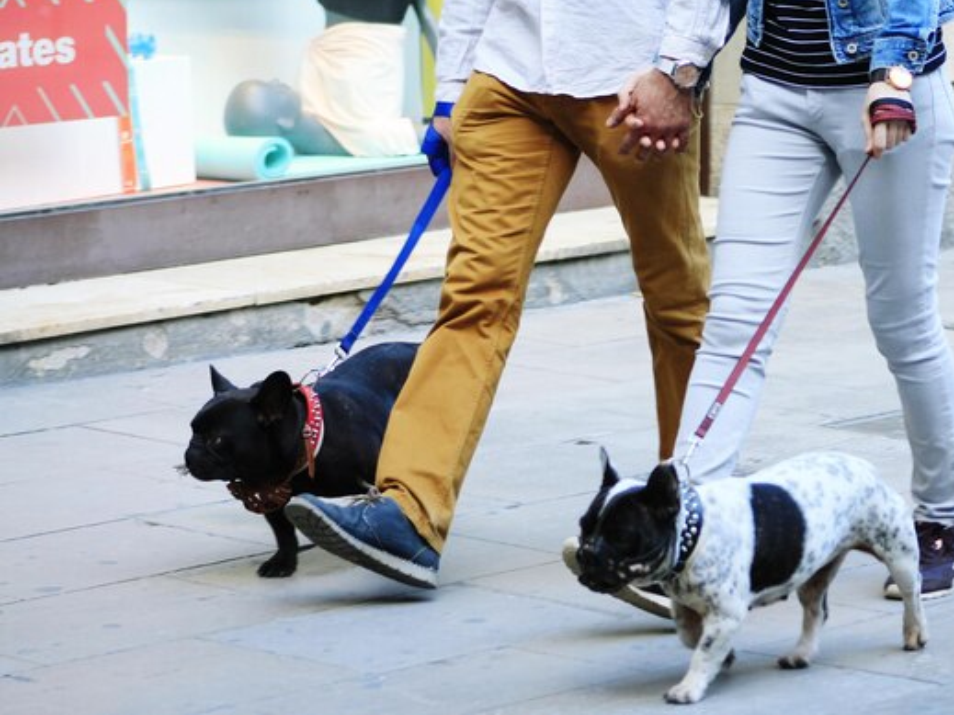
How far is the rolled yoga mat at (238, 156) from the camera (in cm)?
1901.6
